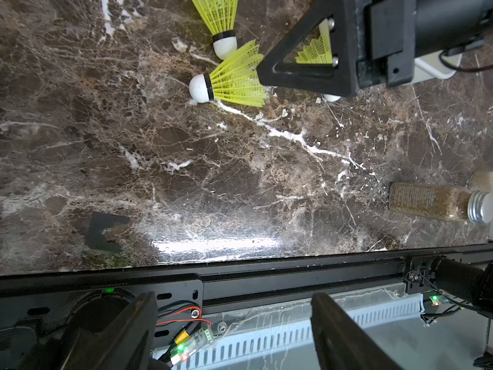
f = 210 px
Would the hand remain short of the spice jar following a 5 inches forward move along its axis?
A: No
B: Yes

B

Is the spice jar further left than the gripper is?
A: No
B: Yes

A

